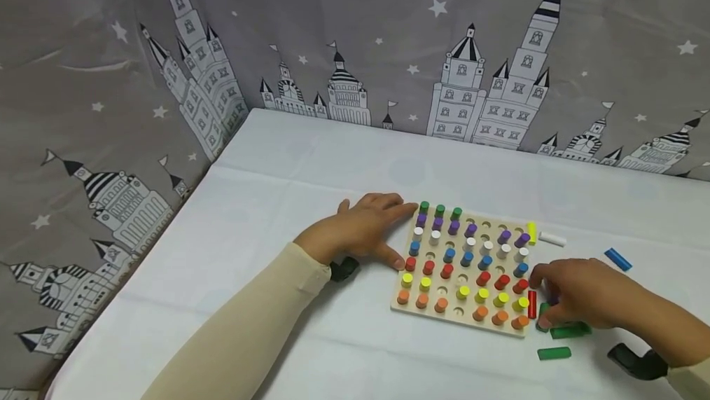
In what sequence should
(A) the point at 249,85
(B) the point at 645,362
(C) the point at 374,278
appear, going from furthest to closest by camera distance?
(A) the point at 249,85, (C) the point at 374,278, (B) the point at 645,362

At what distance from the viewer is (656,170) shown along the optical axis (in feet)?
1.854

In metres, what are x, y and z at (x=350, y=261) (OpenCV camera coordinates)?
(-0.005, 0.097, 0.489)

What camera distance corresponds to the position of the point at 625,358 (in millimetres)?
359

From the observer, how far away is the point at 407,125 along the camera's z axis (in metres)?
0.671

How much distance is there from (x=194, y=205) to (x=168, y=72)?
9.26 inches

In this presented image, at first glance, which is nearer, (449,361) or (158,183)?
(449,361)

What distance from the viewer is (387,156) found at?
641 millimetres

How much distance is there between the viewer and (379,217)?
48.1 cm

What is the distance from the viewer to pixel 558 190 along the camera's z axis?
0.569 meters

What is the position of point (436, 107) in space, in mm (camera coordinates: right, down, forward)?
(153, -194, 616)

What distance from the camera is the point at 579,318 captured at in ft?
1.263

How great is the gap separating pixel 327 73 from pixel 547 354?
1.941 ft

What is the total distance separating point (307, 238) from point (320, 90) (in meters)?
0.360

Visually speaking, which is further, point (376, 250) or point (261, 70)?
point (261, 70)

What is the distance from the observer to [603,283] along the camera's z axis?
0.371m

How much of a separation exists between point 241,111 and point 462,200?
20.28 inches

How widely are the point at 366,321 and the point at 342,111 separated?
0.442m

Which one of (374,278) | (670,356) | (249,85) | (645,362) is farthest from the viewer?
(249,85)

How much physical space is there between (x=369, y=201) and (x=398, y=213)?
1.97 inches

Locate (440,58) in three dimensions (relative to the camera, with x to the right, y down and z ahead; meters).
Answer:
(0.141, -0.260, 0.532)

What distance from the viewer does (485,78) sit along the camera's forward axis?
537mm

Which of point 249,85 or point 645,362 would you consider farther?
point 249,85
